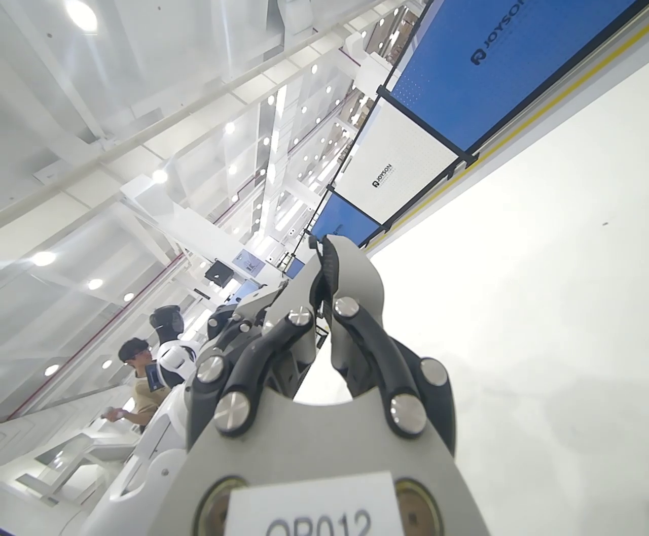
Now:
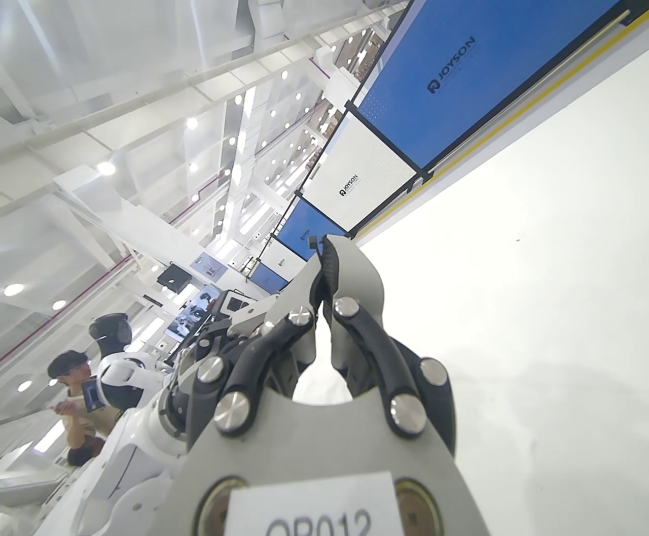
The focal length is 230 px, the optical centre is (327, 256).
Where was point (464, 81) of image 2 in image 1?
[516, 46]
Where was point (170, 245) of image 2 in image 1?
[215, 243]
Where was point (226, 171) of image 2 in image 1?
[261, 171]
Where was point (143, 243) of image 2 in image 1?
[192, 242]
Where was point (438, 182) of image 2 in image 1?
[485, 165]
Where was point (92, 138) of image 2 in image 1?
[147, 150]
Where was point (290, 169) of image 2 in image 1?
[322, 164]
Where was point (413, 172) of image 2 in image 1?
[455, 156]
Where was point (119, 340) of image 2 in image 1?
[173, 329]
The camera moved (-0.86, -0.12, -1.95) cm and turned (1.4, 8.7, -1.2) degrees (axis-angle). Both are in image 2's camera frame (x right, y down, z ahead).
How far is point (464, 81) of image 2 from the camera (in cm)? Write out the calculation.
Same point in image 1: (516, 46)
Lens distortion: small
Without the rotation = (516, 46) rotated by (-1.4, -8.7, 1.2) degrees = (464, 80)
Disparity in y = 80 - 81 = -1 px, too small to triangulate
Depth by eye ≈ 175.9 cm
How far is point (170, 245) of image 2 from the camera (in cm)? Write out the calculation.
Same point in image 1: (215, 243)
Lens distortion: small
Without the rotation = (215, 243) rotated by (-1.4, -8.7, 1.2) degrees = (168, 245)
Disparity in x = 168 - 170 = -2 px, too small to triangulate
Depth by eye ≈ 530.2 cm
